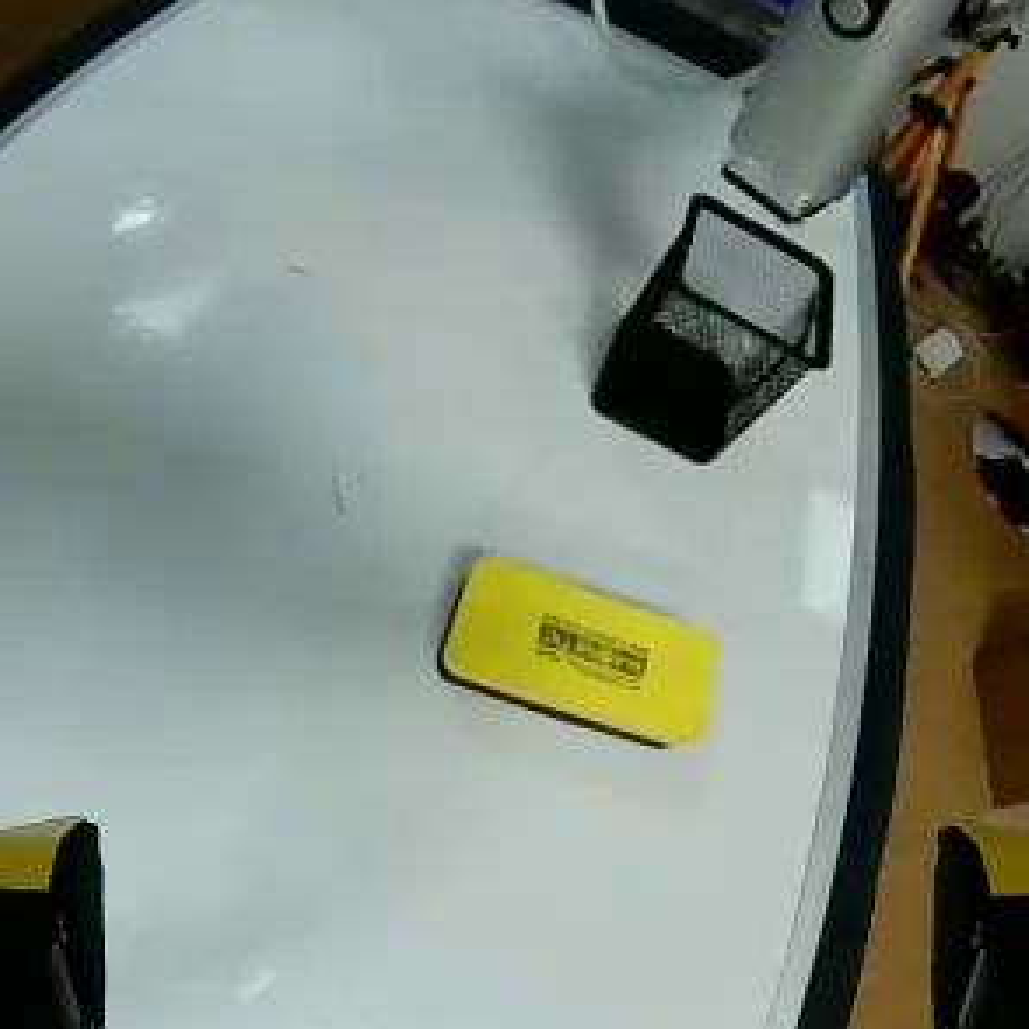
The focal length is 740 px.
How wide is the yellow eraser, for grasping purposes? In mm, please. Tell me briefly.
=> To grasp the yellow eraser, the gripper must open about 50 millimetres.
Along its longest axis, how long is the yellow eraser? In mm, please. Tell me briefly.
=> At full length, the yellow eraser measures close to 110 millimetres.
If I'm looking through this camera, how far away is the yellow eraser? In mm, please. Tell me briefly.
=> The z-distance from the camera to the yellow eraser is 283 millimetres.
